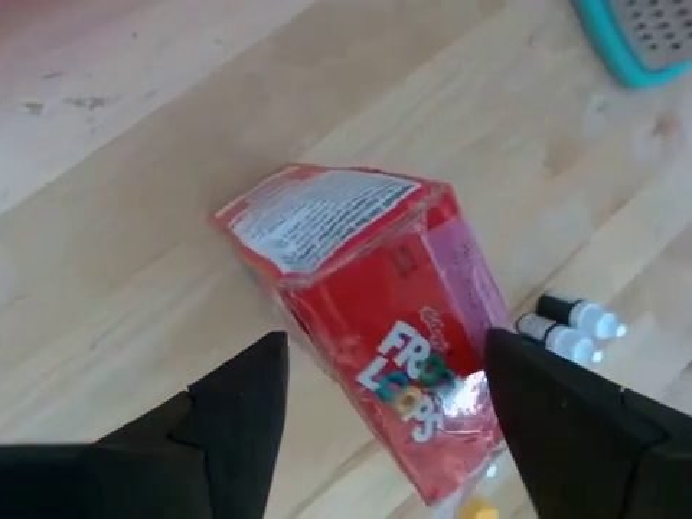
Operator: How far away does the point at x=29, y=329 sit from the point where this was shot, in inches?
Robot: 7.0 inches
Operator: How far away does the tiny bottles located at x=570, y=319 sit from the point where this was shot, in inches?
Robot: 9.8 inches
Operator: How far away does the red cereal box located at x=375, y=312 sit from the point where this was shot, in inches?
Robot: 3.6 inches
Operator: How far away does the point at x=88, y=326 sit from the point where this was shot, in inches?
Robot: 7.3 inches
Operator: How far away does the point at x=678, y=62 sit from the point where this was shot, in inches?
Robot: 9.6 inches
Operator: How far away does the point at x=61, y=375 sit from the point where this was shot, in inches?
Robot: 7.3 inches
